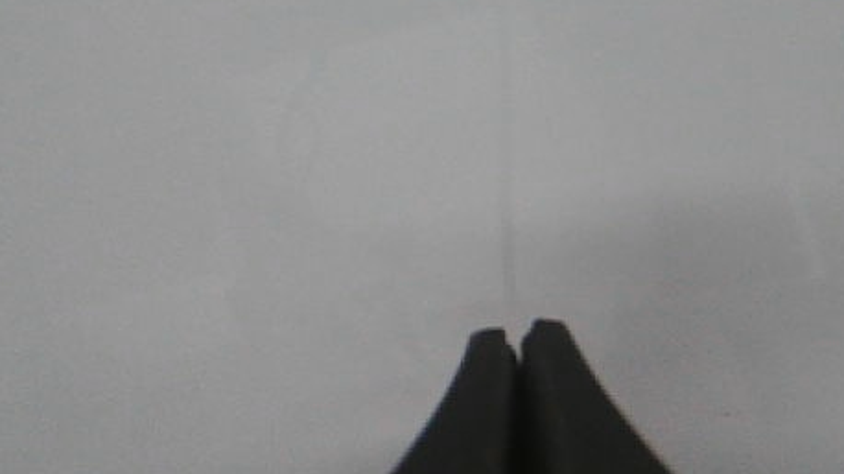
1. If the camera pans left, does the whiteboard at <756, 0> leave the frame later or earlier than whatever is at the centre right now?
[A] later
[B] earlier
B
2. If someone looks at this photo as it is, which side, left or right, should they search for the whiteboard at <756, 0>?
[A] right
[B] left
A
